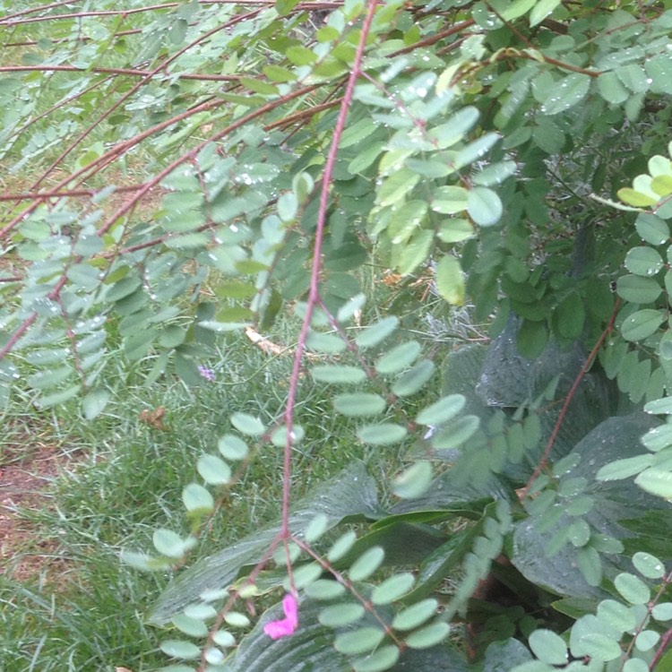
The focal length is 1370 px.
**Tell me how far it is between the pink flower at (285, 622) and the small oval leaflet at (338, 374). Reply in plain English.**
I get 7.4 centimetres.

**Work out how long the pink flower at (285, 622) is. Reply in plain English.**
Roughly 1.3 centimetres at its longest.

**How much length does the small oval leaflet at (338, 374) have? Reply in plain English.**
It comes to about 1.7 centimetres.

